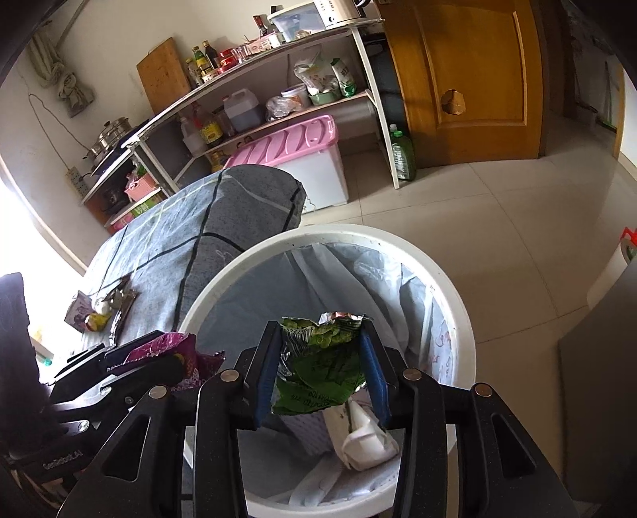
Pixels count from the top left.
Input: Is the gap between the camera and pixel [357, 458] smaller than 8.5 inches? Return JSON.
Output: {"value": true}
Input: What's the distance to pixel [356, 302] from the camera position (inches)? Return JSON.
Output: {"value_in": 10.0}
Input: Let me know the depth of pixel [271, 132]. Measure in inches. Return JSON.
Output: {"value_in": 44.5}
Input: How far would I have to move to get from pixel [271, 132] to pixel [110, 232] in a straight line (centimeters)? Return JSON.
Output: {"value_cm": 125.7}
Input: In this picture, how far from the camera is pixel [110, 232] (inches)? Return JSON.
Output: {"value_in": 47.8}
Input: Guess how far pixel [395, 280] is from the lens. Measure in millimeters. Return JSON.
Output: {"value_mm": 201}
